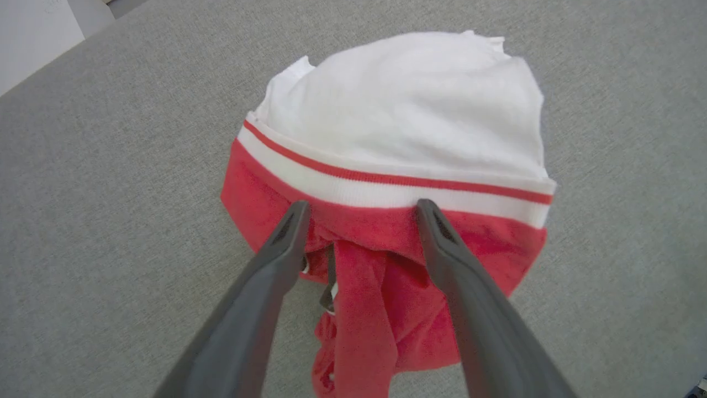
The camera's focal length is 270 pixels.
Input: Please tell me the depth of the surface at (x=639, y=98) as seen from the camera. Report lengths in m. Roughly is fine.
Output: Approximately 0.18 meters.
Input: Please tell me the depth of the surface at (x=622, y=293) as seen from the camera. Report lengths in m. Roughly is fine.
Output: Approximately 0.17 meters.
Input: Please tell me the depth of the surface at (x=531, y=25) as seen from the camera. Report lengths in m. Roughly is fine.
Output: Approximately 0.18 meters.
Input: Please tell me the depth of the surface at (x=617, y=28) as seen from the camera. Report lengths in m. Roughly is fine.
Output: Approximately 0.19 meters.
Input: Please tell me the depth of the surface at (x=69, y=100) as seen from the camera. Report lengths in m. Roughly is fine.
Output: Approximately 0.17 meters.
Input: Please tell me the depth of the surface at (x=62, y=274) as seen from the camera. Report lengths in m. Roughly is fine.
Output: Approximately 0.15 meters.
